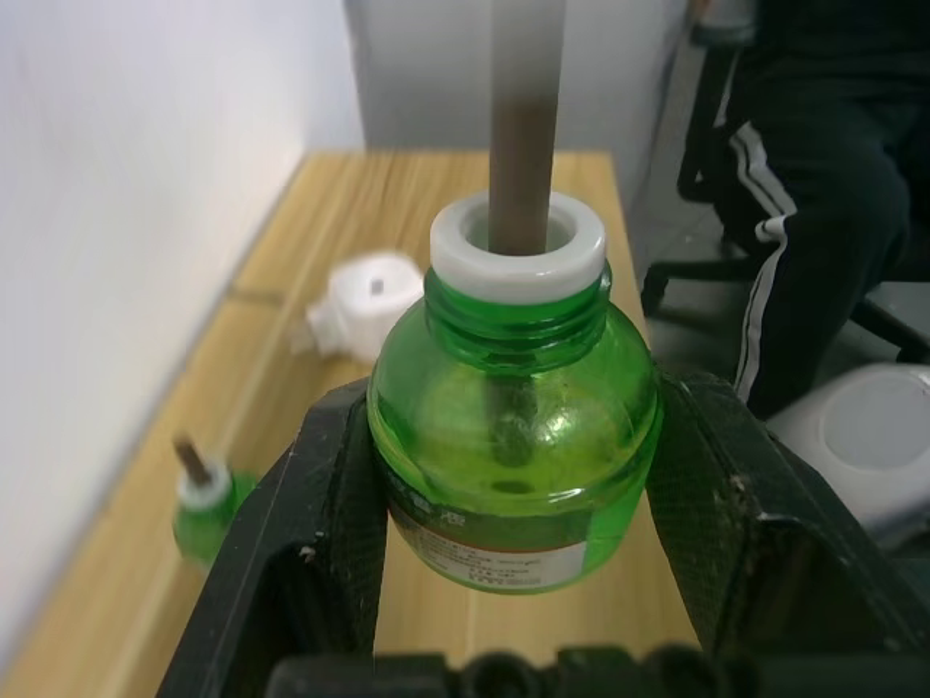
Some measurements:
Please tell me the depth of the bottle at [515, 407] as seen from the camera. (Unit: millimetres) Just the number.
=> 72
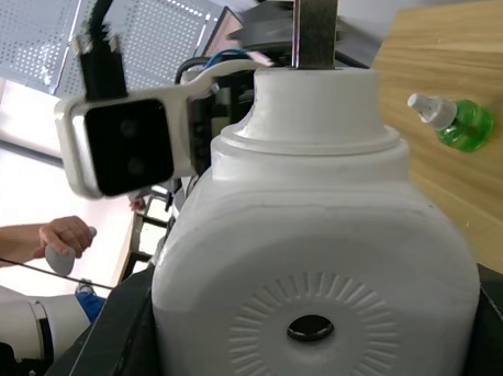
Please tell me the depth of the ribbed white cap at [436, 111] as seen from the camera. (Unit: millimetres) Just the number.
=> 394
